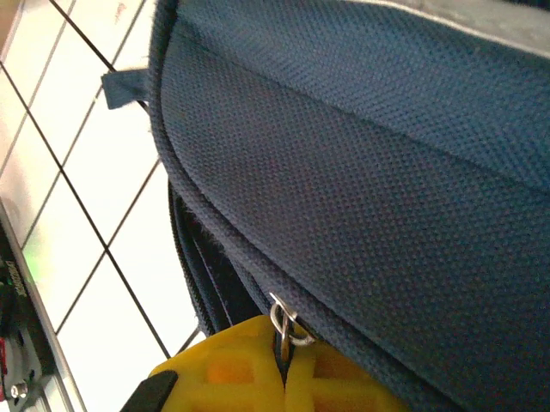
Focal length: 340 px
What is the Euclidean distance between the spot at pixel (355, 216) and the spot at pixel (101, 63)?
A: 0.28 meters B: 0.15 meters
A: 0.28 meters
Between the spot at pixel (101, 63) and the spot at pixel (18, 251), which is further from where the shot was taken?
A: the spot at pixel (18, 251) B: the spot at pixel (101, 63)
A: the spot at pixel (18, 251)
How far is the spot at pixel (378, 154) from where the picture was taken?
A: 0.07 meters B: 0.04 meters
A: 0.07 meters
